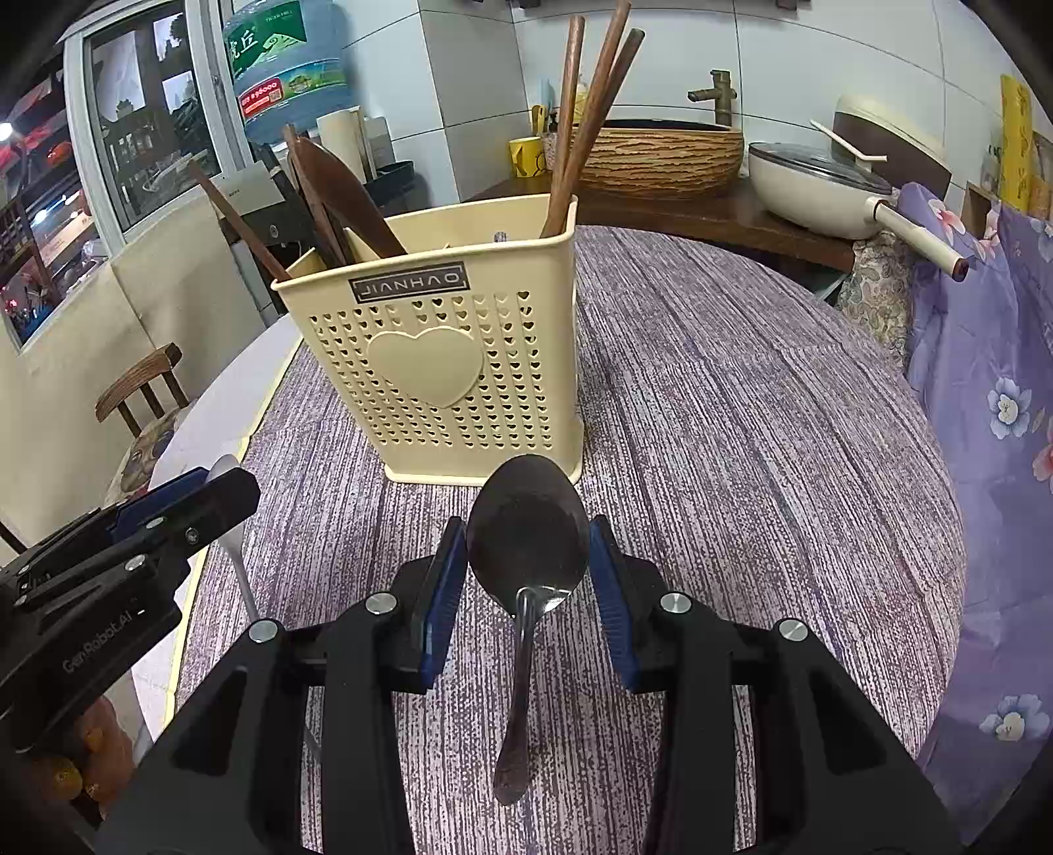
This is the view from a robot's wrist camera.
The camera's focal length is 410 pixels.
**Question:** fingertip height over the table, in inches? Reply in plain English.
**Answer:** The drop is 3.5 in.

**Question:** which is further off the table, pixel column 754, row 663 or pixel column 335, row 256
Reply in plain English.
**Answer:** It's pixel column 335, row 256.

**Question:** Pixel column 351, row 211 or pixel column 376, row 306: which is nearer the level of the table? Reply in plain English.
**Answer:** Pixel column 376, row 306 is lower.

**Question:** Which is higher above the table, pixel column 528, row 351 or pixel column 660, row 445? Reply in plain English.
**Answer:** Pixel column 528, row 351 is higher.

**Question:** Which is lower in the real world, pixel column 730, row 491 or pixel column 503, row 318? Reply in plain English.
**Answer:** It's pixel column 730, row 491.

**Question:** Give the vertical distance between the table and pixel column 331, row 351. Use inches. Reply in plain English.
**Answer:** It's 4.3 in up.

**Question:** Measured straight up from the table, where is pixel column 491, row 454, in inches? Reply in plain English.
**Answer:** It's 1.2 in up.

